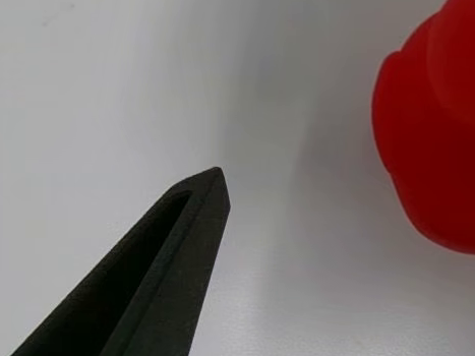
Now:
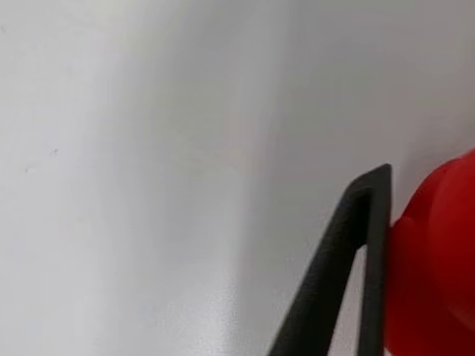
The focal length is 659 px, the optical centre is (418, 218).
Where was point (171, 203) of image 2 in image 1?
[186, 68]
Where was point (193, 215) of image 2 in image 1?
[205, 78]
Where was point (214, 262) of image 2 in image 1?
[223, 121]
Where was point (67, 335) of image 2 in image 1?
[91, 182]
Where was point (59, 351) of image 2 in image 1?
[84, 196]
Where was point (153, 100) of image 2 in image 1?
out of view
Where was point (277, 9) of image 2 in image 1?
out of view
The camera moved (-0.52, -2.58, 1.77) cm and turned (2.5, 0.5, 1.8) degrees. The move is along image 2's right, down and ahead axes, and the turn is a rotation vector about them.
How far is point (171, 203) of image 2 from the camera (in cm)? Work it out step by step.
Match in image 1: (186, 68)
Lens distortion: small
With the camera's turn undone = (186, 68) rotated by (-2.5, -0.5, -1.8) degrees = (177, 105)
Parallax in y = 105 - 203 = -98 px
Pixels from centre = 105 - 218 = -113 px
Depth = (focal length * move down - pixels from centre * move ahead) / parallax = (659 * (-2.58) - (-113) * 1.77) / (-98) = (-1700.22 - (-200.01)) / (-98) = -1500.21 / (-98) = 15.3 cm
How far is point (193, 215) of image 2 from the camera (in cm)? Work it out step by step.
Match in image 1: (205, 78)
Lens distortion: small
With the camera's turn undone = (205, 78) rotated by (-2.5, -0.5, -1.8) degrees = (197, 114)
Parallax in y = 114 - 215 = -101 px
Pixels from centre = 114 - 218 = -104 px
Depth = (focal length * move down - pixels from centre * move ahead) / parallax = (659 * (-2.58) - (-104) * 1.77) / (-101) = (-1700.22 - (-184.08)) / (-101) = -1516.14 / (-101) = 15.0 cm
